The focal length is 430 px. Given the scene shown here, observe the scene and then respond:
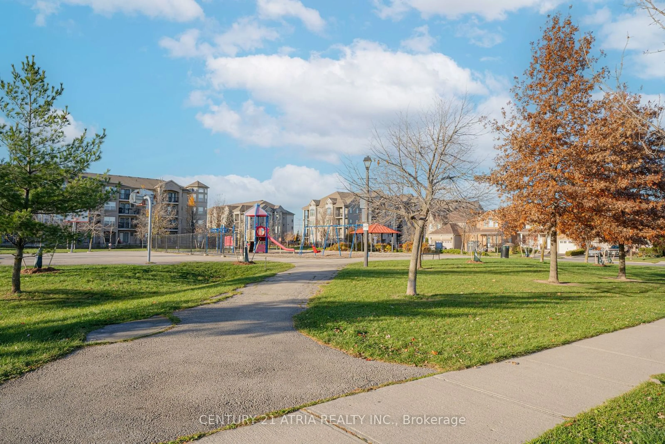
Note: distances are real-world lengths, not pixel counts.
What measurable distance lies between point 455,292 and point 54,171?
42.8 feet

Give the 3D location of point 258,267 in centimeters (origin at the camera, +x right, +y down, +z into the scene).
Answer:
(-382, 237, 2247)

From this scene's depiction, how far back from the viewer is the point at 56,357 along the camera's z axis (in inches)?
221

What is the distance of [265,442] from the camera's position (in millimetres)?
3428

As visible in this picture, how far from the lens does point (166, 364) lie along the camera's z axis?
5.39 metres

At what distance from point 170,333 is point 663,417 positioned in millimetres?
6524

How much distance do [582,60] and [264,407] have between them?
1828 centimetres

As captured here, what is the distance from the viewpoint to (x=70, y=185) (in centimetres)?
1378

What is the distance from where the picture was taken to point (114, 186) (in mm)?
77875

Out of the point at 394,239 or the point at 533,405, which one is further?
the point at 394,239

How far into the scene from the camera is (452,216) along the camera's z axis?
19719mm

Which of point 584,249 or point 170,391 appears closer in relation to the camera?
point 170,391

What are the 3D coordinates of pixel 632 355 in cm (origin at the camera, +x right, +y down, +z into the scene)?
(449, 200, 647)

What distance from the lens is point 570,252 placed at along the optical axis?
2105 inches

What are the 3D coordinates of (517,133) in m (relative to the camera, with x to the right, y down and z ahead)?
(7.40, -3.55, 17.30)

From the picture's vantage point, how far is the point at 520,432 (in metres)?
3.69

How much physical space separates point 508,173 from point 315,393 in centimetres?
1414

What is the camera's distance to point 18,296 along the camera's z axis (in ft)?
44.4

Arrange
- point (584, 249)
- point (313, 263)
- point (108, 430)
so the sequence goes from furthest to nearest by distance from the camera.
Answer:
point (584, 249), point (313, 263), point (108, 430)

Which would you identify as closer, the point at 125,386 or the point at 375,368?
the point at 125,386

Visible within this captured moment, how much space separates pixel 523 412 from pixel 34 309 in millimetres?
12481

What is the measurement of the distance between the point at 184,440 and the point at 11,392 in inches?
90.5

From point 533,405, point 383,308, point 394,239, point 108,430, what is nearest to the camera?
point 108,430
